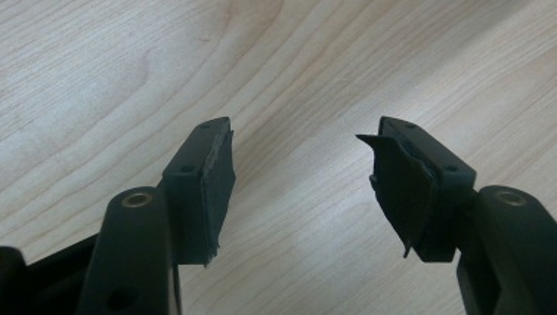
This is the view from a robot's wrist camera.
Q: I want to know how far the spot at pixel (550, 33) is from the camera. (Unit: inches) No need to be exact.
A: 8 inches
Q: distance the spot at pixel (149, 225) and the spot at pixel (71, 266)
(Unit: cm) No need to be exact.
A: 2 centimetres
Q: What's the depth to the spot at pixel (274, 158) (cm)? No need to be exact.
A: 17 centimetres
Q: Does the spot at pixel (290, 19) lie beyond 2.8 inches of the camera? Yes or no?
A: yes
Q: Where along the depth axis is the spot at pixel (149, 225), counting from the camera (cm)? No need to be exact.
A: 7 centimetres
